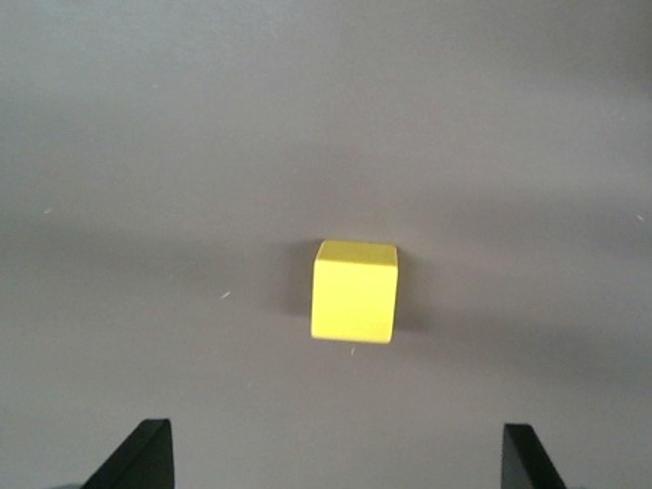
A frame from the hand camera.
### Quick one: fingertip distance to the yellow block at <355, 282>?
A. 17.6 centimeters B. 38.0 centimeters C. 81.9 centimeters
A.

